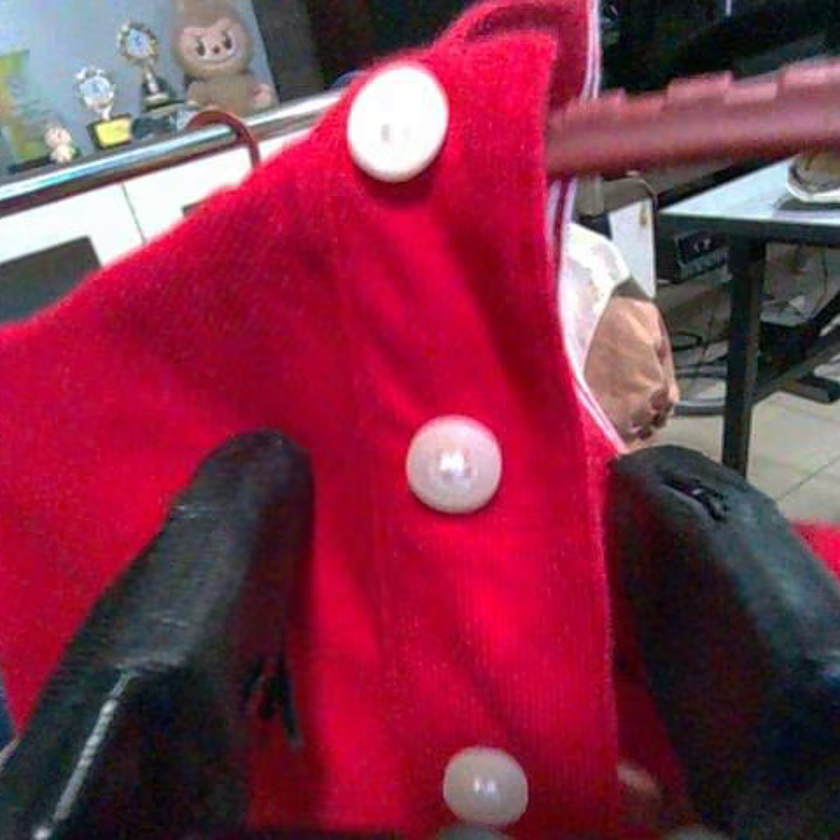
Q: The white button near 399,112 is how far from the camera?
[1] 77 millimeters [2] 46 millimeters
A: 1
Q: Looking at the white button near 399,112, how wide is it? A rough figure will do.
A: 12 millimeters
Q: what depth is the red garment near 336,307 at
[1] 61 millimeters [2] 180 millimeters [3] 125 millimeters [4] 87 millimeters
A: 4
